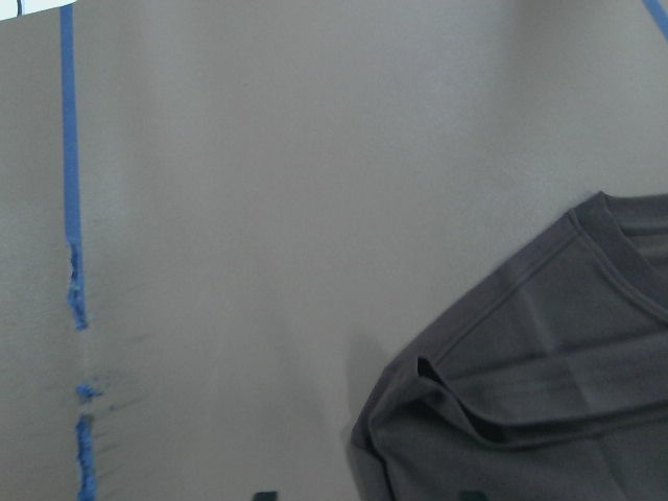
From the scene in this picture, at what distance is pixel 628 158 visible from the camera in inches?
11.36

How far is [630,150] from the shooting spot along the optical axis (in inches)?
11.43

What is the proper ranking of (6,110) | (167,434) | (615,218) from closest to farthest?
(167,434) → (615,218) → (6,110)

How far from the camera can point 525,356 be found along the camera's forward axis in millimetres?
251

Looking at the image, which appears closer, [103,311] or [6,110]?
[103,311]

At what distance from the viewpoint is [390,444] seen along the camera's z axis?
24.0 cm

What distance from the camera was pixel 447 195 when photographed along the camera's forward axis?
0.948 ft

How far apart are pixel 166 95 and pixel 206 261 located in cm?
12.9

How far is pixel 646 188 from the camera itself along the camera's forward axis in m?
0.28

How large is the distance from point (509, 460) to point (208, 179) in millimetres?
231

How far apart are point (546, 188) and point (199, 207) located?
8.19 inches

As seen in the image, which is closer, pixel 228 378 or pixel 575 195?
pixel 228 378

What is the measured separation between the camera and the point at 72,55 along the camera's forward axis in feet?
1.16

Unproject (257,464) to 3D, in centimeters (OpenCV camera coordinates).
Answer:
(-3.8, 10.6, 24.2)

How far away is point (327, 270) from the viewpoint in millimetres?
277

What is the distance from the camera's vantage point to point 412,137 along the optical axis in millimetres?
306

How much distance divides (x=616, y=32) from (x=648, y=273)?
17.3cm

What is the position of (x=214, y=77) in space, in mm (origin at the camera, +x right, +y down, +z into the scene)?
(-83, -121, 335)

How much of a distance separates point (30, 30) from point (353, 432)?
374mm

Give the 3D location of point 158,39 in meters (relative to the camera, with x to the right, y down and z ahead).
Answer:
(-0.128, -0.156, 0.352)

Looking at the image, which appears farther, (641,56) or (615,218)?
(641,56)

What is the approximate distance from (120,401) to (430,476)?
0.540ft

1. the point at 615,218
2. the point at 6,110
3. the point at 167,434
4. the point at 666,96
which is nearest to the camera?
the point at 167,434
